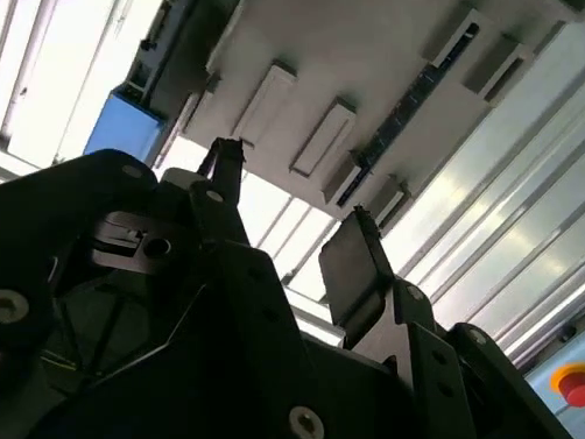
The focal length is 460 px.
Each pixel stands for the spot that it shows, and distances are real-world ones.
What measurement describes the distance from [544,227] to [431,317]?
305mm

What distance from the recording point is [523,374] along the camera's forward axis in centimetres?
44.3

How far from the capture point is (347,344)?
124 millimetres

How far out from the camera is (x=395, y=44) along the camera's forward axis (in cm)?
29.2

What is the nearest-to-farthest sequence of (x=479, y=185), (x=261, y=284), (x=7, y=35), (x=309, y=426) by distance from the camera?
1. (x=309, y=426)
2. (x=261, y=284)
3. (x=7, y=35)
4. (x=479, y=185)

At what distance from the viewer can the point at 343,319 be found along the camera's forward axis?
12.9 centimetres

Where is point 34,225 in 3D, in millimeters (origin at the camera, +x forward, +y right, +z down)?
(75, -43, 1)

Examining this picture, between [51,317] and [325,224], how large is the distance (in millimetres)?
308

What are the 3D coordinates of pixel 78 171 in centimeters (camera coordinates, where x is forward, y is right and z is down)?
(9.3, -4.4, -1.0)

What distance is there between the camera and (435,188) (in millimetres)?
352

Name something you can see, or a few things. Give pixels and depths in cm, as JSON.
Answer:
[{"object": "tray", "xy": [356, 55], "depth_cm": 29.4}, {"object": "red button", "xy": [579, 388], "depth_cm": 39.1}]

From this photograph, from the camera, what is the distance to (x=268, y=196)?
350 mm

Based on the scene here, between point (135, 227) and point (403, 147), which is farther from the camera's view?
point (403, 147)

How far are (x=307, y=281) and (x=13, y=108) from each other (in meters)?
0.256

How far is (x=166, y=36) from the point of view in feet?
0.480

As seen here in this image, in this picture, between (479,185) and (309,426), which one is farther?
(479,185)

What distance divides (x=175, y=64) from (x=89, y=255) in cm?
8.2

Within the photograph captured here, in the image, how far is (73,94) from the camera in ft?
0.998
